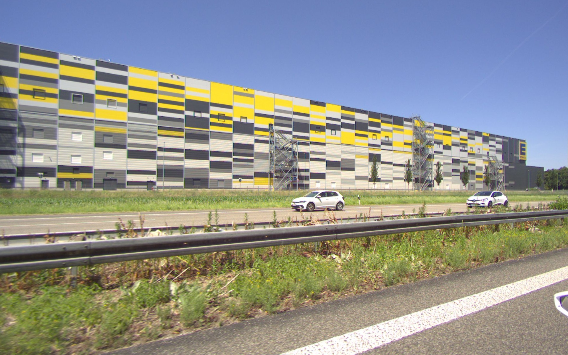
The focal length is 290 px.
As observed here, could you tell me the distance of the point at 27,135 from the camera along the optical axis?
58967mm

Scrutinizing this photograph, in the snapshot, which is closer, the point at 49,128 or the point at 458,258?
the point at 458,258

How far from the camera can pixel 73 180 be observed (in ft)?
206

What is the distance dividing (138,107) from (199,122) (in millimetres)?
14484

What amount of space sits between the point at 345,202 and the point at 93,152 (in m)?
64.1

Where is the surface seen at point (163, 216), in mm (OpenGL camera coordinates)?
(-6099, -1781, -14445)

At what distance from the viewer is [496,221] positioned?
8808 millimetres

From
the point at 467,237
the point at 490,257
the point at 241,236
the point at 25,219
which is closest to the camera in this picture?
the point at 241,236

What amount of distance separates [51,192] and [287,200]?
38.0 metres

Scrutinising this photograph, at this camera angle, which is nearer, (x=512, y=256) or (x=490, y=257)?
(x=490, y=257)

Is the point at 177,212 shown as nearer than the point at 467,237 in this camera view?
No

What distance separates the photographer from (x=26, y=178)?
58891mm

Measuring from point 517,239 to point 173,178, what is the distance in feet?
243

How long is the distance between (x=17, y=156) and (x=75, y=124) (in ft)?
38.8

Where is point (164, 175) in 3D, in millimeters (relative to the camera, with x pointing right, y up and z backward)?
(-29882, 902, -71837)

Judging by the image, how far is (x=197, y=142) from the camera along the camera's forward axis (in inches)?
2981

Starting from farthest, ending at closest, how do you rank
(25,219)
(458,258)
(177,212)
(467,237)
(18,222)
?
(177,212), (25,219), (18,222), (467,237), (458,258)

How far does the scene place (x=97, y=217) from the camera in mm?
13975

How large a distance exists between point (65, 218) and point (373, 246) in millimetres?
14246

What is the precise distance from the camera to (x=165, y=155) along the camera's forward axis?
71.9 metres

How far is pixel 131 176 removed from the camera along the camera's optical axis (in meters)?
68.2

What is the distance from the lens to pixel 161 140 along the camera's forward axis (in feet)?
235

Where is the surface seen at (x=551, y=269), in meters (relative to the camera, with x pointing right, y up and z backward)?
(4.71, -1.54, -5.17)
